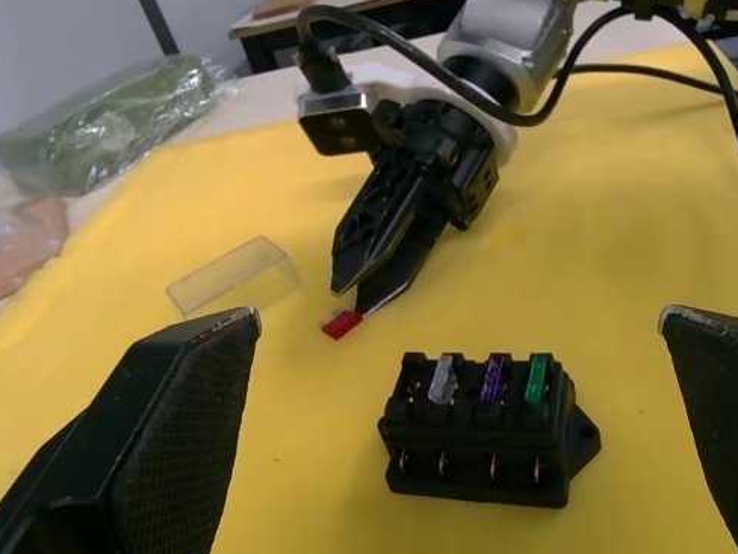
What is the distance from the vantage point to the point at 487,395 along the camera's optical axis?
0.643 feet

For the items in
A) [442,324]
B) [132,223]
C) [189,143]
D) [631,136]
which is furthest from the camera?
[189,143]

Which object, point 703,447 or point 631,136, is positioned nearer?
point 703,447

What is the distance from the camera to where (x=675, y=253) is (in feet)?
0.88

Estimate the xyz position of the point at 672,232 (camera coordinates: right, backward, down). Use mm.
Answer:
(147, -280, -22)

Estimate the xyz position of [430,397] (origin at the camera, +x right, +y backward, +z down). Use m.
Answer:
(0.021, -0.203, 0.041)

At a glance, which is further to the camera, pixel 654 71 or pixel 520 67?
pixel 654 71

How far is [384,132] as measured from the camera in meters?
0.31

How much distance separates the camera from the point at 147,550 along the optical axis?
0.06 m

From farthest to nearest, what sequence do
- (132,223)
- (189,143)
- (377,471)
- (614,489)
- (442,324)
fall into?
(189,143) > (132,223) > (442,324) > (377,471) > (614,489)

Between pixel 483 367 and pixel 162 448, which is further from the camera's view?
pixel 483 367

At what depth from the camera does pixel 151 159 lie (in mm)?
607

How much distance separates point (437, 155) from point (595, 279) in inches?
3.79

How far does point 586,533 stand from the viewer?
0.18 meters

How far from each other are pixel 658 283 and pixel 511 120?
10.8 cm

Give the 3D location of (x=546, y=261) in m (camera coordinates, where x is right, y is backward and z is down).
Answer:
(0.089, -0.293, -0.008)

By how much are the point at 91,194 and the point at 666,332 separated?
62.2 centimetres

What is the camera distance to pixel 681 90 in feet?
1.31

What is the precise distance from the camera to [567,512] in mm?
189

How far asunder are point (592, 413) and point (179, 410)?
7.14 inches

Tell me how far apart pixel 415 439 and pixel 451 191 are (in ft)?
0.47

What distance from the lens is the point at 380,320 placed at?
29.9 cm
